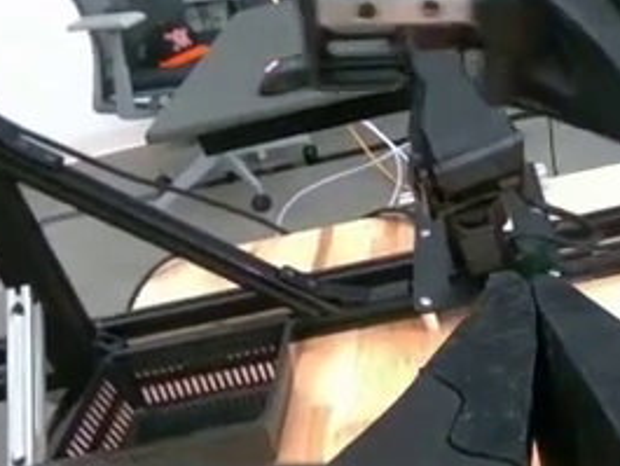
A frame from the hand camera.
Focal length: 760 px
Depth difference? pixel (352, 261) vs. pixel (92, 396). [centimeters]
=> 9.9
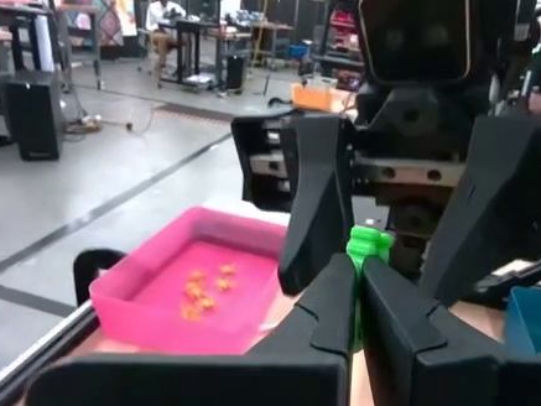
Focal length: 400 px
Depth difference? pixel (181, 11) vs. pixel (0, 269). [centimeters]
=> 359.4
